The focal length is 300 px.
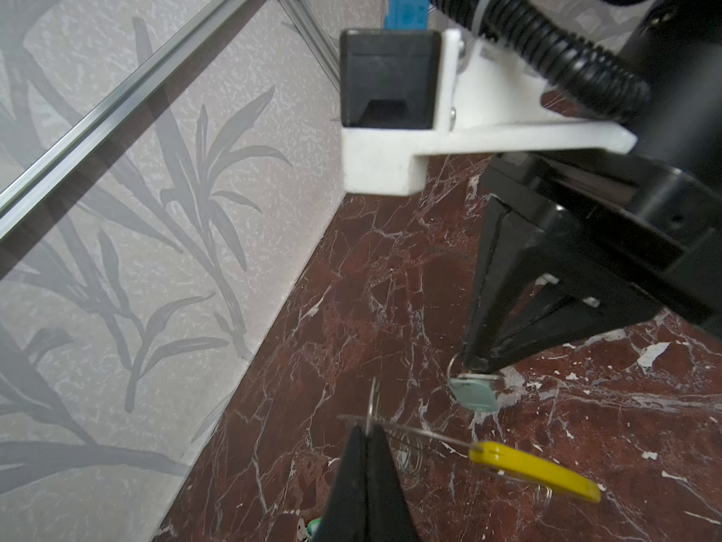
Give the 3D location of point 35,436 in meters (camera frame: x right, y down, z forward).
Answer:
(-0.446, 0.212, 0.428)

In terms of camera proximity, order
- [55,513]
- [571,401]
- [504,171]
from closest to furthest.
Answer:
[504,171] < [571,401] < [55,513]

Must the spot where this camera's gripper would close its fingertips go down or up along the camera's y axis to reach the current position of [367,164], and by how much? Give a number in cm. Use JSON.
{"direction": "up", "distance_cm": 8.4}

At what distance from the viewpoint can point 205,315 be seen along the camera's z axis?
0.571 meters

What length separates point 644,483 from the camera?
0.212 m

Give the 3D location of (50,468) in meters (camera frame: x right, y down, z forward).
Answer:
(-0.437, 0.260, 0.440)

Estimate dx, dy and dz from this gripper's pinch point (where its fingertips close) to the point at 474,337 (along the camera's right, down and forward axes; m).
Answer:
(0.053, -0.021, 0.050)

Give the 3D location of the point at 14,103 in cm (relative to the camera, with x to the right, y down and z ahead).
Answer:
(-44.7, -20.2, 40.2)

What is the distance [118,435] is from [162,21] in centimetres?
62.7

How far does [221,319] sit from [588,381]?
1.870 feet

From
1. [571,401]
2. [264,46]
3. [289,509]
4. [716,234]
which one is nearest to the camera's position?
[716,234]

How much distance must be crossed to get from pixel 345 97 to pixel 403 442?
12.40 inches

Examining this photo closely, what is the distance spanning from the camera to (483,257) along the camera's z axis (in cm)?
14.0

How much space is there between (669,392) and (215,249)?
2.073 feet

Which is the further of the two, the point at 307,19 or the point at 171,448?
the point at 307,19

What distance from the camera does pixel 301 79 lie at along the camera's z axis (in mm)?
684

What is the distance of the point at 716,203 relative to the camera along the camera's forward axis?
71 millimetres

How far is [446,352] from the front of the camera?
0.357 m

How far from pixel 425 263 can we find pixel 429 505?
27.7 cm

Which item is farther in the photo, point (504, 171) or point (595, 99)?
point (504, 171)

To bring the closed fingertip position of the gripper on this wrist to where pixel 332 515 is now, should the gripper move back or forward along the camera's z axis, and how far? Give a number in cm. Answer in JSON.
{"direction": "back", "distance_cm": 3.2}

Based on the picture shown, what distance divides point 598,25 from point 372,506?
2.204 ft

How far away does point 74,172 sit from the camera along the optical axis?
1.456ft

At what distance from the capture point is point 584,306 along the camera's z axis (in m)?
0.132

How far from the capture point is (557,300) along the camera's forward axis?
0.144 metres

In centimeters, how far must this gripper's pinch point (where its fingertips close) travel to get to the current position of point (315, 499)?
33.5
